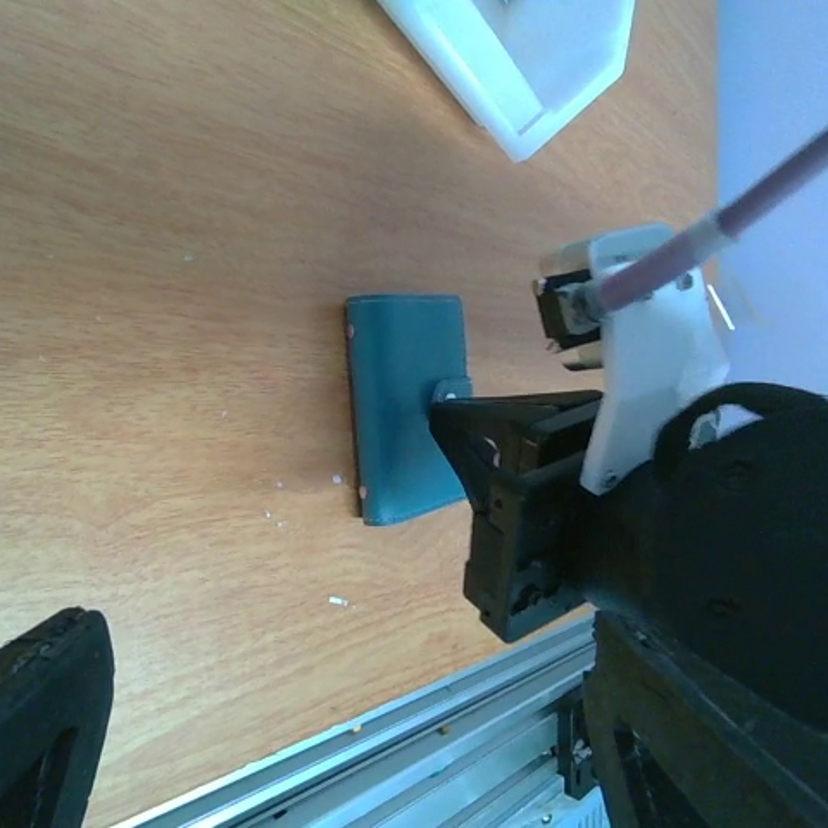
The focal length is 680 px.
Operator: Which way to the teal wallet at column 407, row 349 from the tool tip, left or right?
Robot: right
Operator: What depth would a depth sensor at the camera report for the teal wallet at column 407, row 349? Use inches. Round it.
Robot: 12 inches
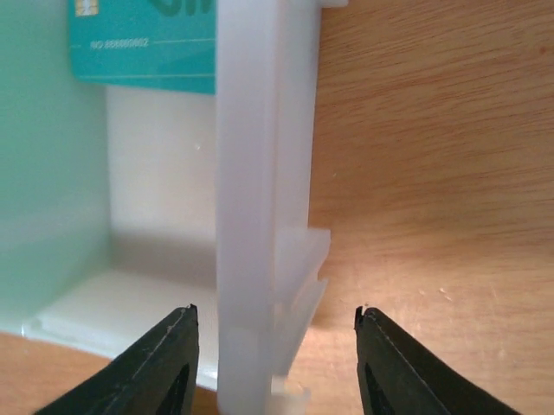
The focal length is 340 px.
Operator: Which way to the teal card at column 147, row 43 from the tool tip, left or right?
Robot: left
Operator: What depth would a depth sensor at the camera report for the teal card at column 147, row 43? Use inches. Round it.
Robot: 5 inches
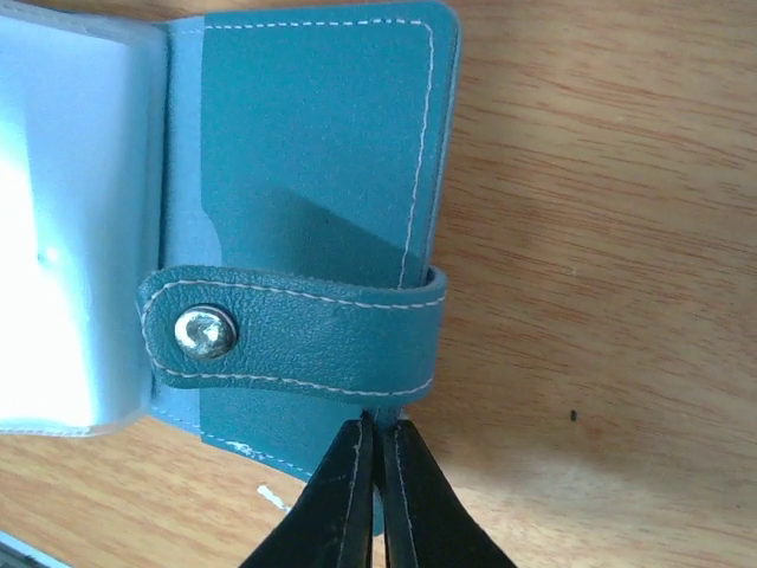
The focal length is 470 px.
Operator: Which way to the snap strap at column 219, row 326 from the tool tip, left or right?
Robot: left
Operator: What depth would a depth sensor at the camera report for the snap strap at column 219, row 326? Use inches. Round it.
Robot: 3 inches
